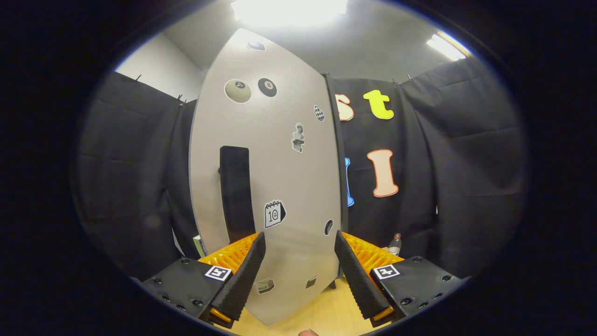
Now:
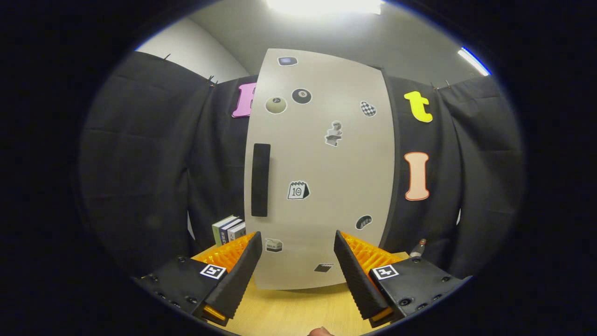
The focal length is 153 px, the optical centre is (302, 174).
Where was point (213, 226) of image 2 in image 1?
[194, 239]
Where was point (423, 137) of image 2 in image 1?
[385, 134]
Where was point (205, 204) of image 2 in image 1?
[186, 221]
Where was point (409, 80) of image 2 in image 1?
[369, 79]
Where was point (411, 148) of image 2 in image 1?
[373, 146]
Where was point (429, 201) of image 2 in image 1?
[400, 195]
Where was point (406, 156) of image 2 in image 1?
[369, 154]
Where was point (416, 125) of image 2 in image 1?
[376, 123]
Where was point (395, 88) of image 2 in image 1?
[354, 90]
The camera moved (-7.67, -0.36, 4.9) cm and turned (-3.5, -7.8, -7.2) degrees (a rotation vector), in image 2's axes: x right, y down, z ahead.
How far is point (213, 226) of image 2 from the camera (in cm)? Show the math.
Same point in image 1: (194, 239)
Lens distortion: too large to triangulate
Estimated depth ~ 51.3 cm
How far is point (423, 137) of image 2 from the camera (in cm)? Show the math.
Same point in image 1: (385, 134)
Lens distortion: too large to triangulate
Estimated depth ~ 69.7 cm
